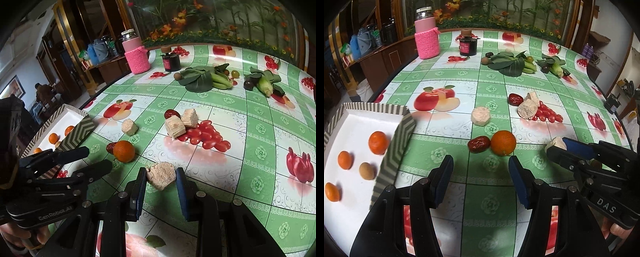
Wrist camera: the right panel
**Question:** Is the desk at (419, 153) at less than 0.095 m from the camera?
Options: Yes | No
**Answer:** No

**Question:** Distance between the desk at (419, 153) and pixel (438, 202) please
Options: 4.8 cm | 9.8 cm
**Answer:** 9.8 cm

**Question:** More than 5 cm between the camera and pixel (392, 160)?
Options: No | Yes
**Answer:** Yes

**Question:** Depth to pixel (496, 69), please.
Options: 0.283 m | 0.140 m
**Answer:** 0.283 m

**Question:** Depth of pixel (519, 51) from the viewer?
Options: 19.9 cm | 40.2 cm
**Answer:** 40.2 cm

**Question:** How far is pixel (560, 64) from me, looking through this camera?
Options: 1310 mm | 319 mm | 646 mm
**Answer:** 319 mm

